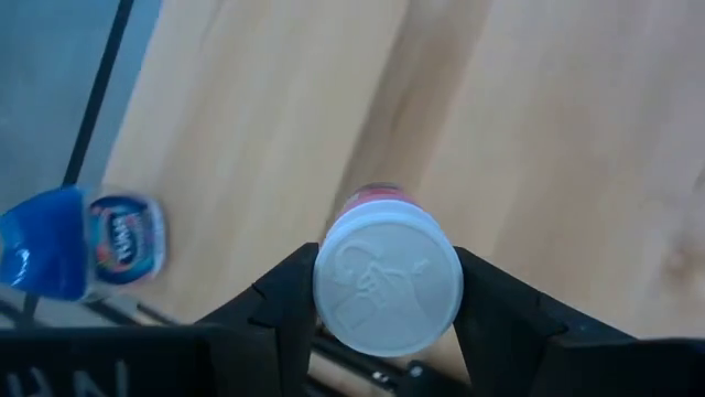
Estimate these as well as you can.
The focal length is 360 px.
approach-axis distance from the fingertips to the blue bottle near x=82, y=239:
0.09 m
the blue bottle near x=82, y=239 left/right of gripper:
left
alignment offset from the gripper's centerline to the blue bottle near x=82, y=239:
left by 0.17 m, down by 0.04 m
